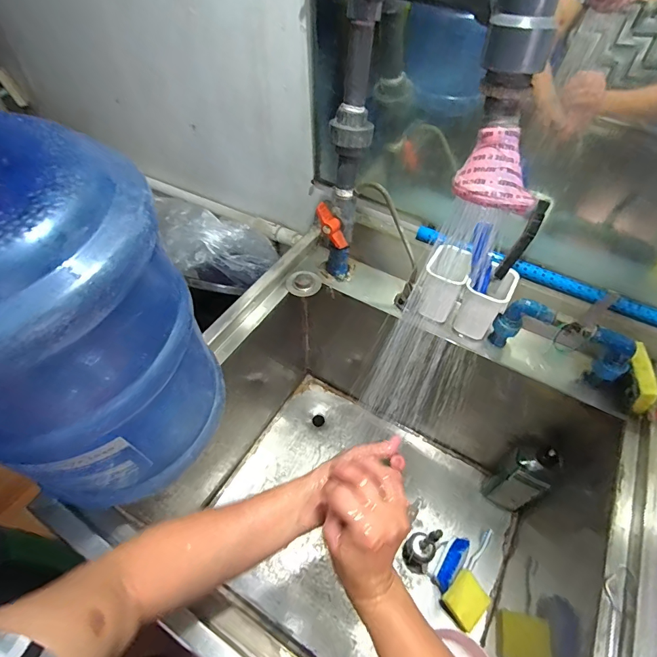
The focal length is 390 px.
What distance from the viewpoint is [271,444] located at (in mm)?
1001

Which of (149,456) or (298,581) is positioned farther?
(298,581)

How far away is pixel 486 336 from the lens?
72.4 cm

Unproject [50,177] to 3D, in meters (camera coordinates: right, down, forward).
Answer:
(-0.185, -0.101, 0.262)

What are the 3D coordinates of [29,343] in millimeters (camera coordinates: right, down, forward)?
(-181, 9, 237)

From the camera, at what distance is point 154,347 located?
0.35 metres

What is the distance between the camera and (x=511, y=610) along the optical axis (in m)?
0.81

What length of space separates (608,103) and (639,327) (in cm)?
85.6

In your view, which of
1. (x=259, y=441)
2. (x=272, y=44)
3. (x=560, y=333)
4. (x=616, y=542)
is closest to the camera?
(x=616, y=542)

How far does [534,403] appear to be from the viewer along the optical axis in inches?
42.30

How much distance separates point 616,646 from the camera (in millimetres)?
450

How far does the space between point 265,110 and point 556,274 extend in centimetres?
67.7

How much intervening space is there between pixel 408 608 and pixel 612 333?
501 mm

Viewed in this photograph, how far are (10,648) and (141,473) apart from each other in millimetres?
231

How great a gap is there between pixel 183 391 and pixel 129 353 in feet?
0.38

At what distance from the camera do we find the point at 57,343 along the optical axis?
252 millimetres

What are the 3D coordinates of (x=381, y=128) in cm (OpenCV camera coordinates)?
(9.7, -36.3, 71.1)

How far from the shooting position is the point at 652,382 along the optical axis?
59.6 centimetres

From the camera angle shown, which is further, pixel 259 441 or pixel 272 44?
pixel 259 441

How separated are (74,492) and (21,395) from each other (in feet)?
0.78

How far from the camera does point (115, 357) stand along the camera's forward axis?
31.1cm

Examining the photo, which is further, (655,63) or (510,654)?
(655,63)

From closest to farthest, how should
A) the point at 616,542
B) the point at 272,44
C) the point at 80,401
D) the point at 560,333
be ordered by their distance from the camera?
1. the point at 80,401
2. the point at 616,542
3. the point at 560,333
4. the point at 272,44
